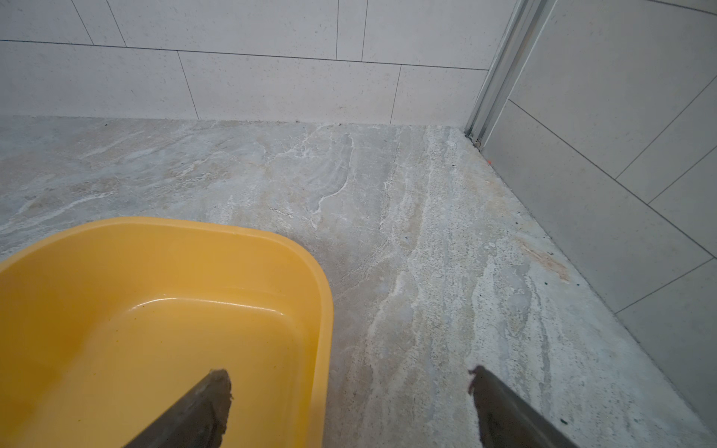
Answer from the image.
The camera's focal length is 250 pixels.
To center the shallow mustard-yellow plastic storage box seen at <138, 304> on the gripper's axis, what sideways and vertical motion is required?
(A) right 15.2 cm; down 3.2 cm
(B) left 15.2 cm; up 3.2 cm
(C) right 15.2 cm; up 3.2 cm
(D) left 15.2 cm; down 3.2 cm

(D) left 15.2 cm; down 3.2 cm

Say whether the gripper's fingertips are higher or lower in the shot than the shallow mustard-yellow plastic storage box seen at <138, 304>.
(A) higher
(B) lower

(B) lower

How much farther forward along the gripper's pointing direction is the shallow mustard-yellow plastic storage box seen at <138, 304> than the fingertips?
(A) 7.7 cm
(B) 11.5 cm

(A) 7.7 cm

